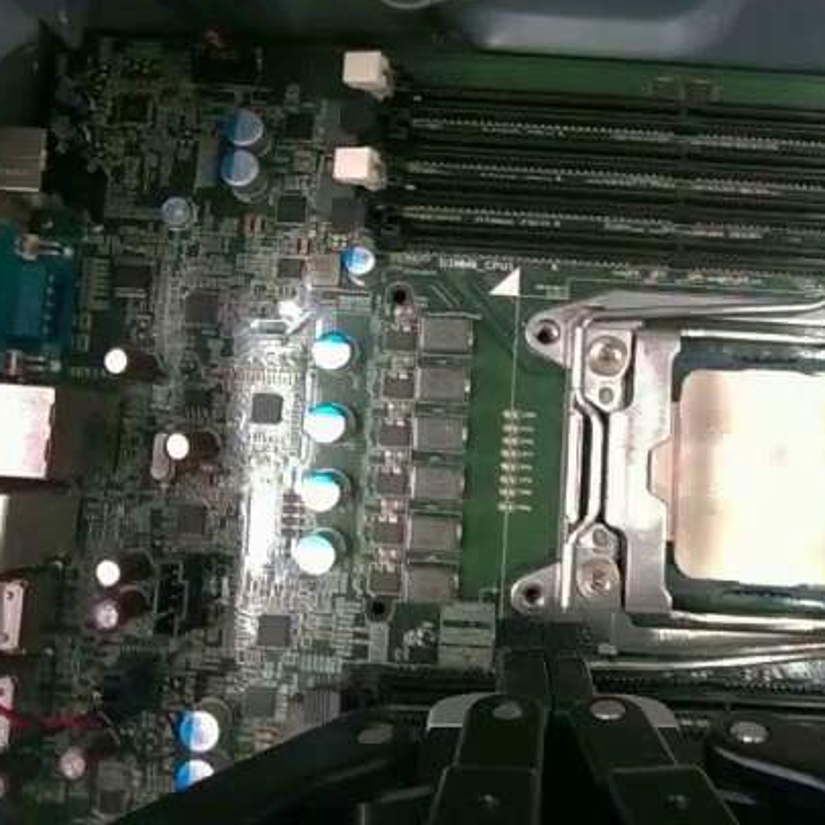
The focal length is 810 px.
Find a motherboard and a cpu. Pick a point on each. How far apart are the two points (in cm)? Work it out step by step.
Motherboard: at (251, 214), depth ≈ 17.9 cm
Cpu: at (773, 469), depth ≈ 16.7 cm
Offset across the image ≈ 12.5 cm
Depth offset = 17.9 − 16.7 = 1.2 cm
Straight-line distance = √(offset across the image² + depth offset²) = √(12.5² + 1.2²) = 12.6 cm
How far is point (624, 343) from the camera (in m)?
0.17
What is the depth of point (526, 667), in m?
0.14
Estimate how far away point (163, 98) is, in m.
0.18
